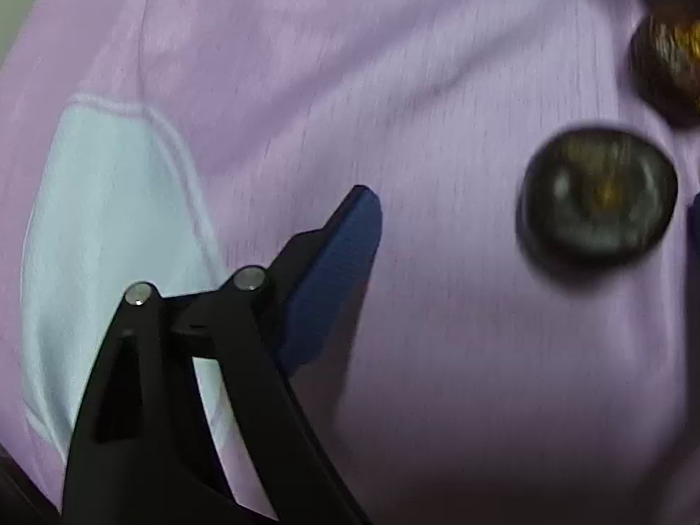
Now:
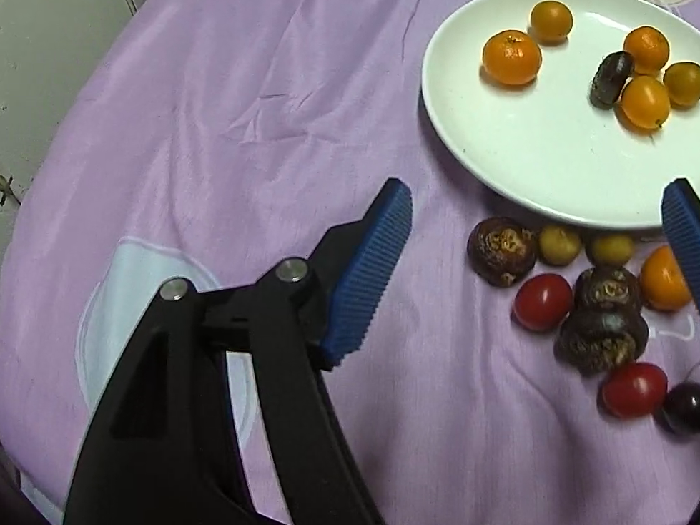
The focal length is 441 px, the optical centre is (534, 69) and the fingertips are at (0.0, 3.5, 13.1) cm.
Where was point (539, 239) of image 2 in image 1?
out of view
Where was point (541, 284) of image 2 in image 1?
out of view
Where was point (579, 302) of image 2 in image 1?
out of view
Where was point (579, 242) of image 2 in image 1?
out of view
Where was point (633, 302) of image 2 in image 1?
out of view
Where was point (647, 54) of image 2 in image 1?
out of view
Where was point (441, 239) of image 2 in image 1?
[575, 50]
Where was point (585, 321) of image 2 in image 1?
out of view
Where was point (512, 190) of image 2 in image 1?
out of view
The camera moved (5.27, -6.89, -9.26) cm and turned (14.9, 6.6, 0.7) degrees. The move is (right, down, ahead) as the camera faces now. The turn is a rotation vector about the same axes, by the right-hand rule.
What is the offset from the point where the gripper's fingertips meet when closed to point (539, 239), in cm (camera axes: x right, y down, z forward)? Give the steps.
Same point in image 1: out of view, so can't triangulate
Depth by eye ~ 23.8 cm
Right of the camera ~ 0.3 cm
Down from the camera ~ 9.8 cm
Offset = (right, down, depth) - fingertips = (0.3, 9.8, 23.8) - (0.0, 3.5, 13.1) = (0.3, 6.3, 10.7) cm
Between the fingers? no
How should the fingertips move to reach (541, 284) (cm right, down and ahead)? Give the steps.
Same point in image 1: out of view, so can't triangulate
Depth by eye ~ 20.7 cm
Right of the camera ~ 0.3 cm
Down from the camera ~ 11.1 cm
Offset = (right, down, depth) - fingertips = (0.3, 11.1, 20.7) - (0.0, 3.5, 13.1) = (0.3, 7.6, 7.6) cm
Between the fingers? no
